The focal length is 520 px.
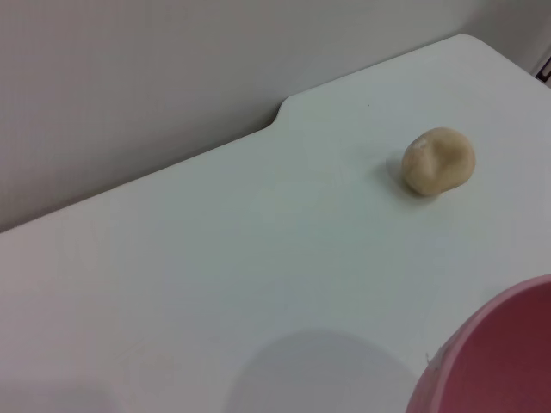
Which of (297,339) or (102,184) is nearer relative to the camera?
(297,339)

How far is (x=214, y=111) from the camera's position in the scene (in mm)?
439

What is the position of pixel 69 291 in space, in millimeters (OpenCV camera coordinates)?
(-118, 49, 312)

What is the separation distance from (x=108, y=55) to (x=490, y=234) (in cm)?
34.0

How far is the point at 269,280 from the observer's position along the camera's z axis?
35.8 cm

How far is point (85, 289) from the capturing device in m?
0.32

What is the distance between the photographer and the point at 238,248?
0.37 m

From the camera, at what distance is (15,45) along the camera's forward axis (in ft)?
0.90

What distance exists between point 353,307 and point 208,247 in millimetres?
108

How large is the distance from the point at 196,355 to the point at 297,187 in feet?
0.57

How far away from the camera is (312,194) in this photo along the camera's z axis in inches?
16.84

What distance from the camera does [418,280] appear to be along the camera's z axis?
398mm

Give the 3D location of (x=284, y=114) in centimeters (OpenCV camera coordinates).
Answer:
(1.4, -8.8, 48.9)

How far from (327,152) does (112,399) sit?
27.9 cm

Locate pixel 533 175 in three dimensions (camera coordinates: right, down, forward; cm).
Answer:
(26.8, -3.3, 53.9)

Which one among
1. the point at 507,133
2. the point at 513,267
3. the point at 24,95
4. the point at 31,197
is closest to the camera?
the point at 24,95

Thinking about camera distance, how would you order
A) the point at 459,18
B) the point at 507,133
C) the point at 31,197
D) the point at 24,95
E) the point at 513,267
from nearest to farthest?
the point at 24,95
the point at 31,197
the point at 513,267
the point at 507,133
the point at 459,18

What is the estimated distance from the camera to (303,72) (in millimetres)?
501

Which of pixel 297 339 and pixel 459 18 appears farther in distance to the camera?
pixel 459 18

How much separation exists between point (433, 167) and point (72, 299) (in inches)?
11.87

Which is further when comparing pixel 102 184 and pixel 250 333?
pixel 102 184

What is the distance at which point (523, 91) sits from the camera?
0.66m

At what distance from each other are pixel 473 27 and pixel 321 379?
2.049ft
